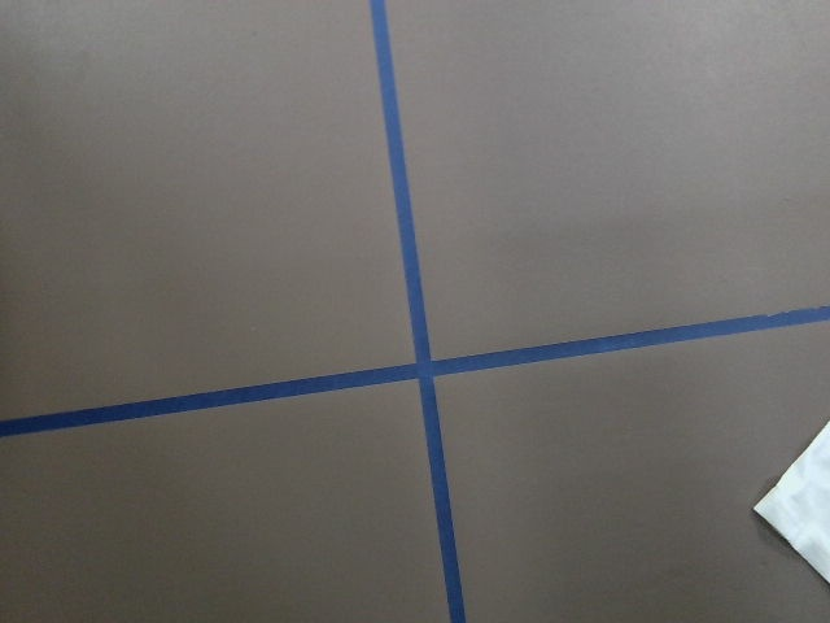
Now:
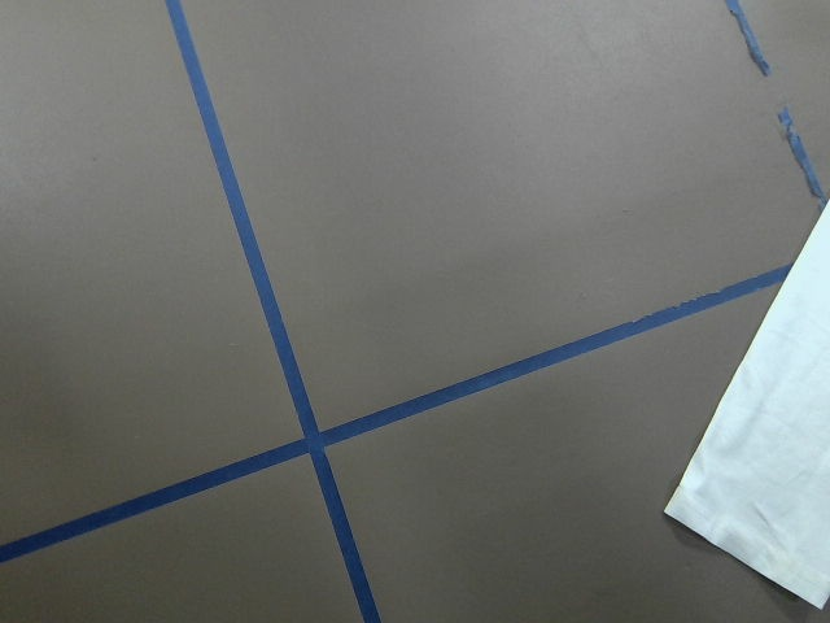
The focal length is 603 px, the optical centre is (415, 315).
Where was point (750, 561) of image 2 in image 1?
[824, 572]
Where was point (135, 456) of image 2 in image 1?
[248, 346]
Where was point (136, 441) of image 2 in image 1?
[252, 332]
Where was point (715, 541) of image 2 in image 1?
[797, 547]
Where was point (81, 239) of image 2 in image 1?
[227, 115]
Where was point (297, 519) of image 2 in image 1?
[395, 440]
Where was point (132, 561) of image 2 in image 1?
[230, 446]
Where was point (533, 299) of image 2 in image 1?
[672, 271]
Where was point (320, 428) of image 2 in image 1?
[433, 357]
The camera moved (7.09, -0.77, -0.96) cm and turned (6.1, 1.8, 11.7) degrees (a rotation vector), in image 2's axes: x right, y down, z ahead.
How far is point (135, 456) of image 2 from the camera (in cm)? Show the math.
Same point in image 1: (248, 346)
Lens distortion: small
Corrected for the turn = (248, 346) rotated by (-6.1, -1.8, -11.7) degrees = (242, 447)
Shift in x = 242 - 135 = 107 px
Pixels from centre = 242 - 415 = -173 px
Depth = (focal length * move right - pixels from centre * move ahead) / shift = (603 * 7.09 - (-173) * (-0.96)) / 107 = (4275.27 - 166.08) / 107 = 4109.19 / 107 = 38.4 cm
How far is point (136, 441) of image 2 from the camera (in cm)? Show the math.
Same point in image 1: (252, 332)
Lens distortion: small
Corrected for the turn = (252, 332) rotated by (-6.1, -1.8, -11.7) degrees = (243, 432)
Shift in x = 243 - 136 = 107 px
Pixels from centre = 243 - 415 = -172 px
Depth = (focal length * move right - pixels from centre * move ahead) / shift = (603 * 7.09 - (-172) * (-0.96)) / 107 = (4275.27 - 165.12) / 107 = 4110.15 / 107 = 38.4 cm
